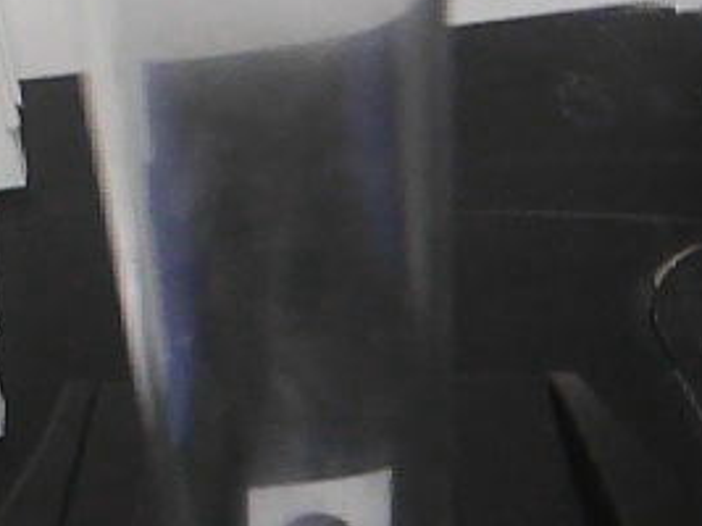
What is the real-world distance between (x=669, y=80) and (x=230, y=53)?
485 millimetres

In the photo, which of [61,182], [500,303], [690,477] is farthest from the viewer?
[61,182]

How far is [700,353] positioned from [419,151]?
336 mm

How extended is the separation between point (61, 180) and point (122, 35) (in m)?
0.436

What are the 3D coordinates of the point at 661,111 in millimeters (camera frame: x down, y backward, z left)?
(-60, -519, -124)

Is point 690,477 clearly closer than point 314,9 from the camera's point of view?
No

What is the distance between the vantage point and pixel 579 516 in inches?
3.71

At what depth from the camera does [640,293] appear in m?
0.431

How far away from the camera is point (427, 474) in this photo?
0.305ft

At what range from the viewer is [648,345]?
1.346 feet

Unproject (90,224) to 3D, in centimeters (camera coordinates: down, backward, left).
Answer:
(-1.4, -47.7, 9.6)

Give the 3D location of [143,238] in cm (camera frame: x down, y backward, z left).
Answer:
(-0.2, -8.3, 1.3)

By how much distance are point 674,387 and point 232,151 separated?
335 millimetres

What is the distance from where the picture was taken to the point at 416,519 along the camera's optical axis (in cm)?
9.3

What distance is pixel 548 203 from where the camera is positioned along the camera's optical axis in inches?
18.66

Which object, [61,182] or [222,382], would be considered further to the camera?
[61,182]

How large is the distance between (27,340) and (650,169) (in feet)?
0.769

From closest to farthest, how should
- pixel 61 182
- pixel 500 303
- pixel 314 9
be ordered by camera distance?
pixel 314 9
pixel 500 303
pixel 61 182

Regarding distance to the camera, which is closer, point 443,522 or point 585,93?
point 443,522

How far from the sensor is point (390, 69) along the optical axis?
8.2 cm

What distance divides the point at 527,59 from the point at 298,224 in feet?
1.615

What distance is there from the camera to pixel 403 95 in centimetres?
8.4

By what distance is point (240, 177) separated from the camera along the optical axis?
0.080 metres
